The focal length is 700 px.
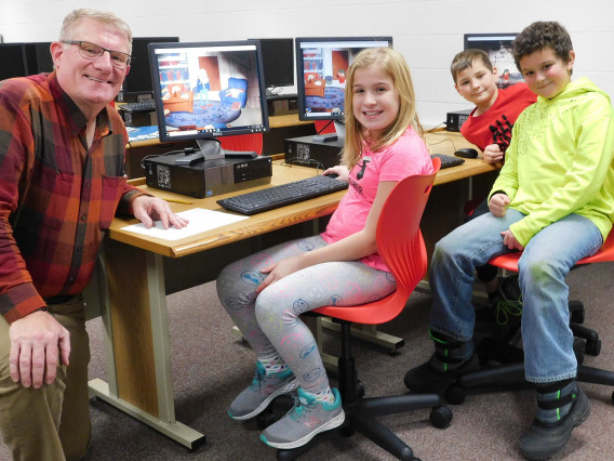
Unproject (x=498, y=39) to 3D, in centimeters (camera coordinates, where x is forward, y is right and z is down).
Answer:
(310, 85, -84)

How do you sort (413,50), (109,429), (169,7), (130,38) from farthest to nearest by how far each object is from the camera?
(169,7) → (413,50) → (109,429) → (130,38)

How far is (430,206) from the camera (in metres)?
3.08

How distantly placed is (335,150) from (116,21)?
1.01m

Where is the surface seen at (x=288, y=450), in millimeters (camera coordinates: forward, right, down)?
(1891, -51, 592)

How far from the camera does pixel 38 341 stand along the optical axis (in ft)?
4.95

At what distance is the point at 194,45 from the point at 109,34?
0.57 m

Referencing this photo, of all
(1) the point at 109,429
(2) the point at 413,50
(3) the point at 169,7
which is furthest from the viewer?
(3) the point at 169,7

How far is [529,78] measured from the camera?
87.7 inches

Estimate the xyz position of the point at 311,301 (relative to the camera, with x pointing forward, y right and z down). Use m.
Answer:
(1.79, 0.01, 0.18)

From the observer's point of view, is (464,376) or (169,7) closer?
(464,376)

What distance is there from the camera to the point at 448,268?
217 cm

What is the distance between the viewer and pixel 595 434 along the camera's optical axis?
2.07 metres

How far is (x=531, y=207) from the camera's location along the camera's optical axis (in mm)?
2241

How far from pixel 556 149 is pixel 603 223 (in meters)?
0.27

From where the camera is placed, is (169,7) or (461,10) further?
(169,7)

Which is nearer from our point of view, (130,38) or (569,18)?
(130,38)

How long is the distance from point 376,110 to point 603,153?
27.2 inches

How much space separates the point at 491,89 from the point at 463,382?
120 centimetres

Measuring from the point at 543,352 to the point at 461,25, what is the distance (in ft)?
8.61

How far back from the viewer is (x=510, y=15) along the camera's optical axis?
3840 millimetres

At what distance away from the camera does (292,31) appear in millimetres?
4969

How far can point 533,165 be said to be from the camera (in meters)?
2.23
